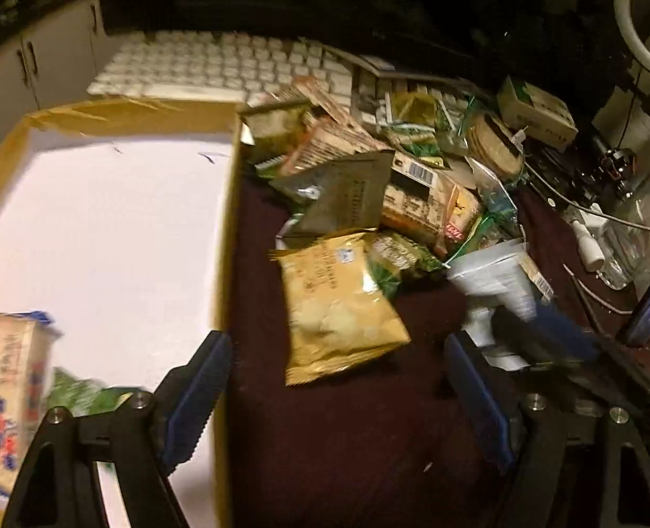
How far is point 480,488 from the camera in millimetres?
147

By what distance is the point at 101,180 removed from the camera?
205mm

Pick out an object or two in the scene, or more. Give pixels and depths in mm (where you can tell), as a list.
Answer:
- green packet [77,390]: 122 mm
- cardboard box [230,231]

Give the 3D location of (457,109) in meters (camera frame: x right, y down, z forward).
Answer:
(0.147, -0.171, 0.311)

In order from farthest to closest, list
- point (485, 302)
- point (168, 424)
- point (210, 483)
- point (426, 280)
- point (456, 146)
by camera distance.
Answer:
point (456, 146)
point (426, 280)
point (485, 302)
point (210, 483)
point (168, 424)

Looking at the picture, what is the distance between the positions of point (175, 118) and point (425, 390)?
27.5 cm

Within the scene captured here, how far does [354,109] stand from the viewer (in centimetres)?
28.4

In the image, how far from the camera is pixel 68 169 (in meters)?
0.204

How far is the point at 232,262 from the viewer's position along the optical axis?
201 mm

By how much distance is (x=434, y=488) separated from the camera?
14.6 centimetres

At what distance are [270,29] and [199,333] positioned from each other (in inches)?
13.16

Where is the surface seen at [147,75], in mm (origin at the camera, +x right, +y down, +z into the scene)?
(-181, -187, 250)

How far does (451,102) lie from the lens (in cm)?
31.5

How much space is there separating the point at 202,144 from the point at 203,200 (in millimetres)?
65

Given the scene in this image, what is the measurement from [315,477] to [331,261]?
0.388 ft

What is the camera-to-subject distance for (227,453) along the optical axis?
13.6 centimetres

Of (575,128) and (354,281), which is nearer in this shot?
(354,281)
